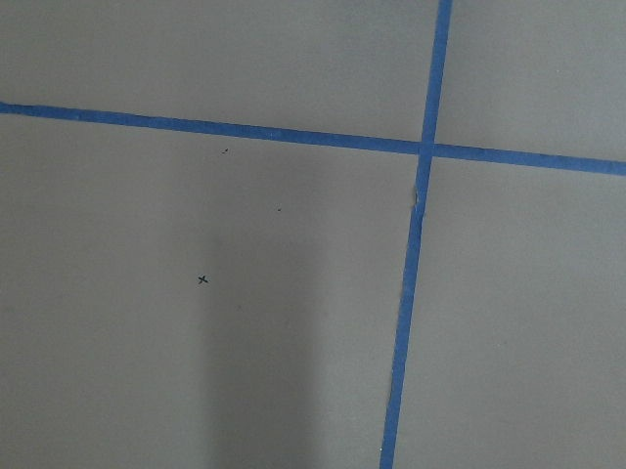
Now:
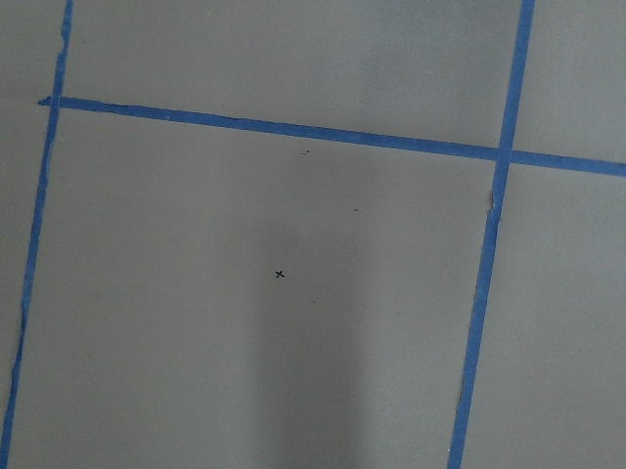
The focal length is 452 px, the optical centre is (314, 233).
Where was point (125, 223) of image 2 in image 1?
[37, 231]
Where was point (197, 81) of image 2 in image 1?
[106, 77]
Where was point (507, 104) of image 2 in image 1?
[428, 96]
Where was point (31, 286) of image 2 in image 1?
out of view
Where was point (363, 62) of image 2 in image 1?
[281, 54]
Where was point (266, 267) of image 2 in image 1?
[188, 273]
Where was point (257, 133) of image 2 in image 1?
[173, 131]
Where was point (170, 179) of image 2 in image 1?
[83, 183]
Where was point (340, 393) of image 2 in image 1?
[271, 398]
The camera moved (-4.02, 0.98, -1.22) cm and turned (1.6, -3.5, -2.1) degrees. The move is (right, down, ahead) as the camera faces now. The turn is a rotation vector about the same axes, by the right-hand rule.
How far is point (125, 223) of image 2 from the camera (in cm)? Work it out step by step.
In image 1: (37, 231)
Lens distortion: small
With the camera's turn undone = (37, 231) rotated by (-1.6, 3.5, 2.1) degrees = (74, 234)
Shift in x = 74 - 125 = -51 px
Pixels from centre = 74 - 314 = -240 px
Depth = (focal length · move right - pixels from centre · move ahead) / shift = (452 · (-4.02) - (-240) · (-1.22)) / (-51) = (-1817.04 - 292.8) / (-51) = -2109.84 / (-51) = 41.4 cm
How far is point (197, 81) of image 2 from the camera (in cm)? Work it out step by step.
In image 1: (106, 77)
Lens distortion: small
With the camera's turn undone = (106, 77) rotated by (-1.6, 3.5, 2.1) degrees = (146, 88)
Shift in x = 146 - 197 = -51 px
Pixels from centre = 146 - 314 = -168 px
Depth = (focal length · move right - pixels from centre · move ahead) / shift = (452 · (-4.02) - (-168) · (-1.22)) / (-51) = (-1817.04 - 204.96) / (-51) = -2022 / (-51) = 39.6 cm
